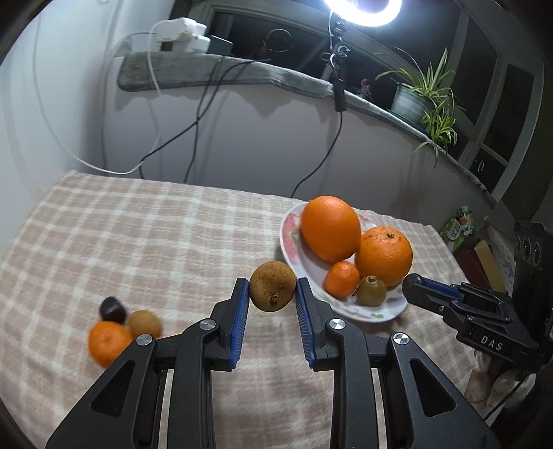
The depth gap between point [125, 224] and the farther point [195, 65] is 8.0cm.
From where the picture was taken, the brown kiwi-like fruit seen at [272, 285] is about 11.2cm away.
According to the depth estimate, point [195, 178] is 46.1cm from the camera.
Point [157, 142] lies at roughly 38.2cm from the camera.
